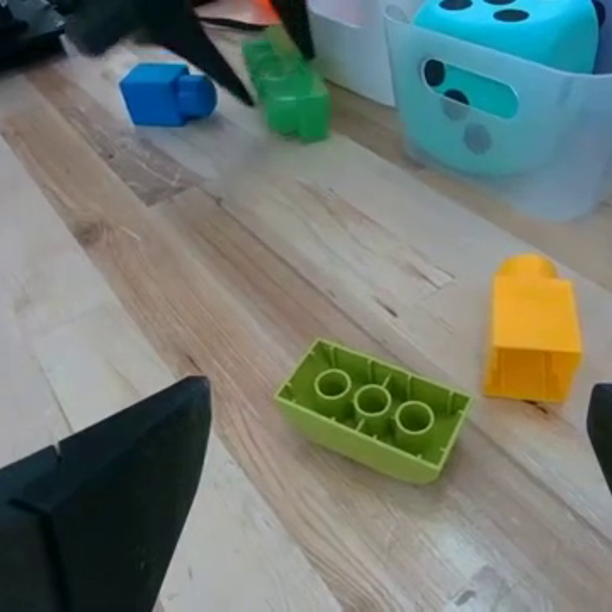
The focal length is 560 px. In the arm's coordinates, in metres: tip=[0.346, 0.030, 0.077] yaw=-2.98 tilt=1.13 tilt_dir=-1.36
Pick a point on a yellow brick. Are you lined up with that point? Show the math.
Yellow brick: at (534, 332)
Where the gripper would land if lowered straight down: (415, 573)
Gap right in the picture ≈ 0.049 m
Gap up in the picture ≈ 0.071 m
Picture right, in the arm's axes = (cos(yaw), sin(yaw)) = (cos(-2.98), sin(-2.98)) = (-0.987, -0.161)
Picture up, in the arm's axes = (-sin(yaw), cos(yaw)) = (0.161, -0.987)
Move = gap right × picture right + gap up × picture up = 0.049 × (-0.987, -0.161) + 0.071 × (0.161, -0.987) = (-0.037, -0.078) m
Target = tip + move = (0.346, 0.030) + (-0.037, -0.078) = (0.309, -0.048) m
Length of the move = √((-0.037)² + (-0.078)²) = 0.086 m
Lined up (within 0.02 m)? 0.086 ≥ 0.02, so no
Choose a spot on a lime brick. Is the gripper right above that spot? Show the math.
Lime brick: at (373, 408)
Where the gripper would land if lowered straight down: (415, 573)
Gap right in the picture ≈ -0.011 m
Gap up in the picture ≈ 0.051 m
Picture right, in the arm's axes = (cos(yaw), sin(yaw)) = (cos(-2.98), sin(-2.98)) = (-0.987, -0.161)
Picture up, in the arm's axes = (-sin(yaw), cos(yaw)) = (0.161, -0.987)
Move = gap right × picture right + gap up × picture up = -0.011 × (-0.987, -0.161) + 0.051 × (0.161, -0.987) = (0.019, -0.049) m
Target = tip + move = (0.346, 0.030) + (0.019, -0.049) = (0.365, -0.019) m
Length of the move = √(0.019² + (-0.049)²) = 0.053 m
Lined up (within 0.02 m)? 0.053 ≥ 0.02, so no
